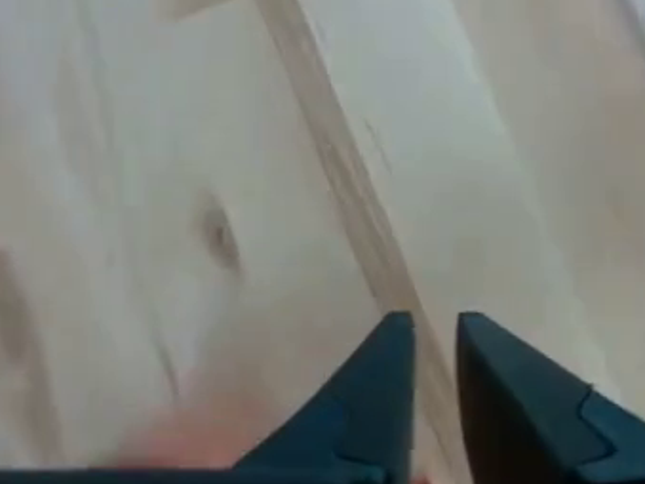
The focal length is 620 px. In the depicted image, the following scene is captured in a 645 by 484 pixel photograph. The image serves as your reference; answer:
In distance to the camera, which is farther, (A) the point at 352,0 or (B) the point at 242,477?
(A) the point at 352,0

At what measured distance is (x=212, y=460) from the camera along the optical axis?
7.29 inches

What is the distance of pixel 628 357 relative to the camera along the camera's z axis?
0.17 m

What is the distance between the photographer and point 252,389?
0.18 metres

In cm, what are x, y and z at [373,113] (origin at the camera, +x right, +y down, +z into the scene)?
(1.6, -3.9, 18.6)

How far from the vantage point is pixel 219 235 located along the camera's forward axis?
0.19 m

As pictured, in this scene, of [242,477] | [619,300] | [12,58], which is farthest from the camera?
[12,58]

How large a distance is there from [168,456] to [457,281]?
9.9 centimetres

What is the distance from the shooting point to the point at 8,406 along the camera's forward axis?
0.628 feet

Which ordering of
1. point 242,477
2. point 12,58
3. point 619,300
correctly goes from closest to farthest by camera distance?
point 242,477 < point 619,300 < point 12,58

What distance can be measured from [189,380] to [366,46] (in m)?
0.11

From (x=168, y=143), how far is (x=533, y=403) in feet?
0.49

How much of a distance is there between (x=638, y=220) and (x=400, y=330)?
0.383 feet

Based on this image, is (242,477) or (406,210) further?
(406,210)

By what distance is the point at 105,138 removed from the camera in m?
0.19

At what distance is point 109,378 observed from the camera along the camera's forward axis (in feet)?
0.62

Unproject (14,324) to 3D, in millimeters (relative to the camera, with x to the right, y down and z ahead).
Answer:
(-90, 24, 193)

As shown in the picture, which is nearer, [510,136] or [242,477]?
[242,477]

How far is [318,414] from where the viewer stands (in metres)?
0.07

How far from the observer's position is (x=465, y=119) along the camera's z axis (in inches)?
7.21

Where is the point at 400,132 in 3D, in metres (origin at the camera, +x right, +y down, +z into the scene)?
(0.024, -0.033, 0.185)

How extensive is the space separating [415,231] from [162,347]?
8.2 centimetres

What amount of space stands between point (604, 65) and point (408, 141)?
0.06 meters
